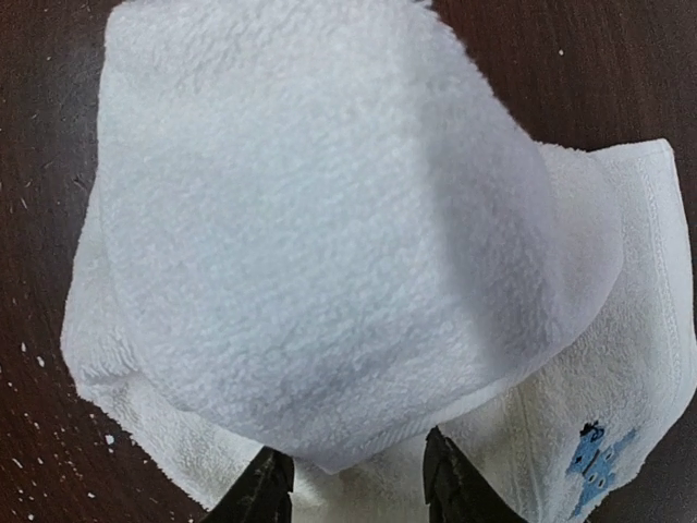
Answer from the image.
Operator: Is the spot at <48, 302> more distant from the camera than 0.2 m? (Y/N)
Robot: N
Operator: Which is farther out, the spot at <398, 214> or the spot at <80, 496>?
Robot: the spot at <80, 496>
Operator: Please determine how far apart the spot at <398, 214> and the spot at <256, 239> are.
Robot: 0.033 m
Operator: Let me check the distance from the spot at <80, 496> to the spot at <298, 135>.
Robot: 0.182 m
